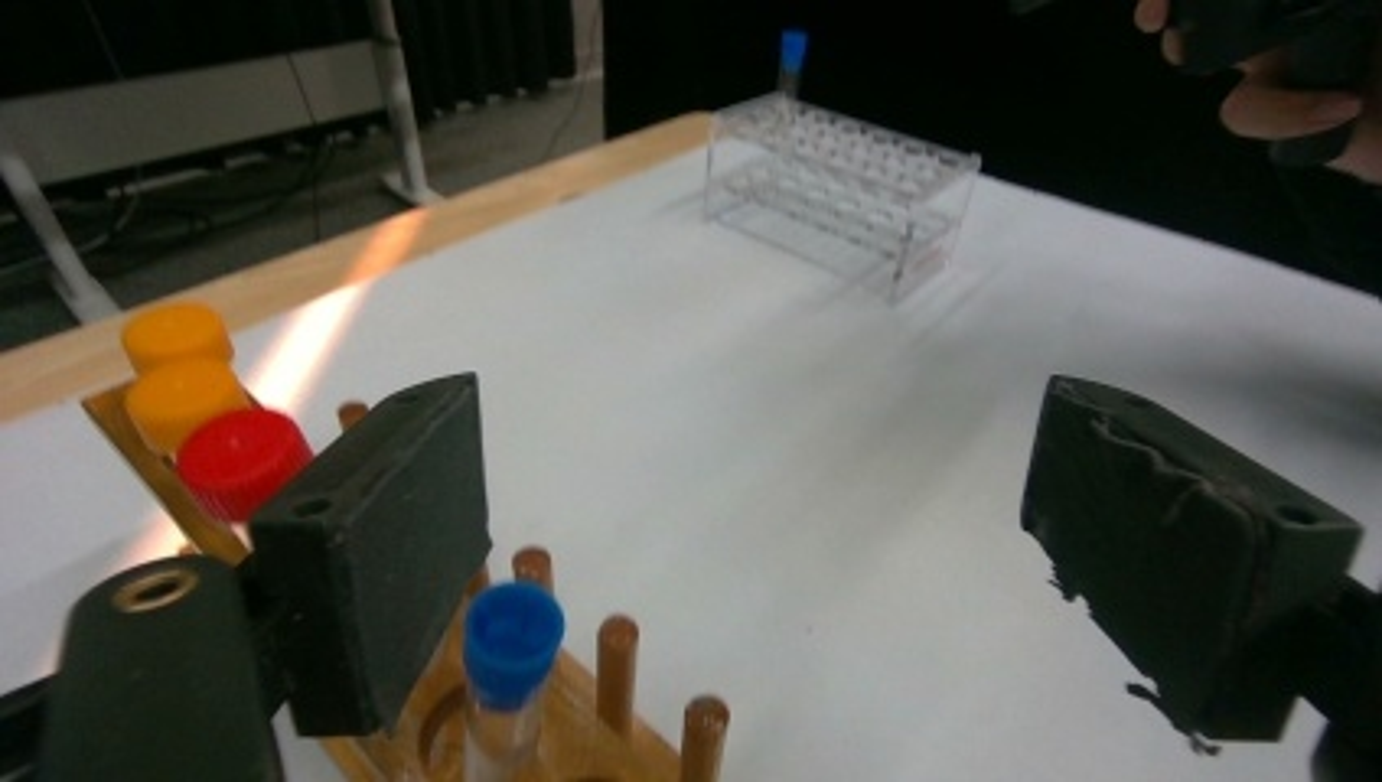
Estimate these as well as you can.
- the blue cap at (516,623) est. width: 1.4 centimeters
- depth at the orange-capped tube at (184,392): 15.1 centimeters
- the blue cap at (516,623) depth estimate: 11.8 centimeters
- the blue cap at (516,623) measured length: 2.0 centimeters
